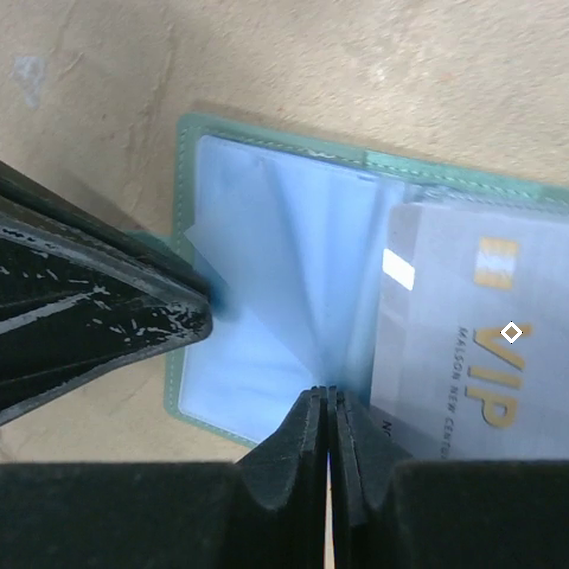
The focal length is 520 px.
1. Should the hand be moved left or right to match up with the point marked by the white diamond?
Right
